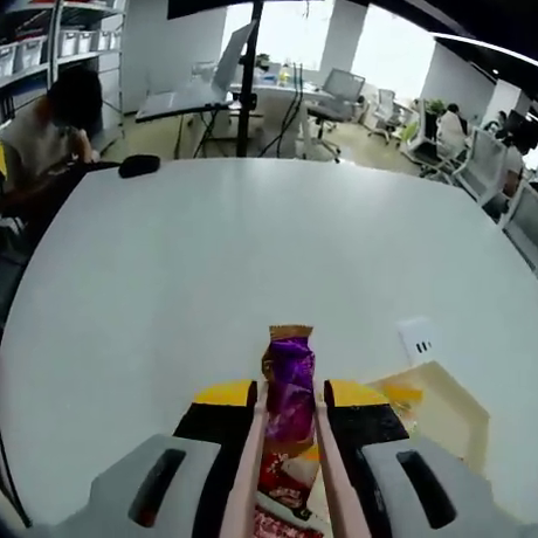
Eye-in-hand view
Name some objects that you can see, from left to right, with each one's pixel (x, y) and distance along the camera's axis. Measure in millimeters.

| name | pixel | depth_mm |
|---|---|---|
| gray office chair | [344, 87] | 2105 |
| gray office chair | [387, 117] | 3299 |
| gray office chair | [421, 150] | 1811 |
| beige tray | [447, 413] | 203 |
| gray office chair | [482, 176] | 1386 |

